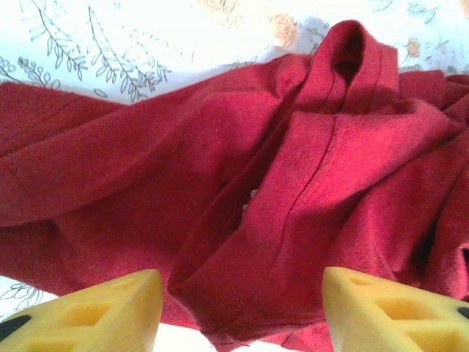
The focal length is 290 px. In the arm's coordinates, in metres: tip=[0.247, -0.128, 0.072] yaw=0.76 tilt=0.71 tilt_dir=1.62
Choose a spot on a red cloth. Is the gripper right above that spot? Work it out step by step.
Red cloth: pixel (352, 148)
Going straight down, the gripper lands at: (219, 269)
Gap right in the picture ≈ 0.059 m
Gap up in the picture ≈ 0.049 m
Picture right, in the arm's axes = (cos(yaw), sin(yaw)) = (cos(0.76), sin(0.76)) = (0.725, 0.689)
Picture up, in the arm's axes = (-sin(yaw), cos(yaw)) = (-0.689, 0.725)
Move = gap right * picture right + gap up * picture up = 0.059 * (0.725, 0.689) + 0.049 * (-0.689, 0.725) = (0.009, 0.076) m
Target = tip + move = (0.247, -0.128) + (0.009, 0.076) = (0.256, -0.052) m
Length of the move = sqrt(0.009^2 + 0.076^2) = 0.077 m
Lined up (within 0.02 m)? 0.077 >= 0.02, so no
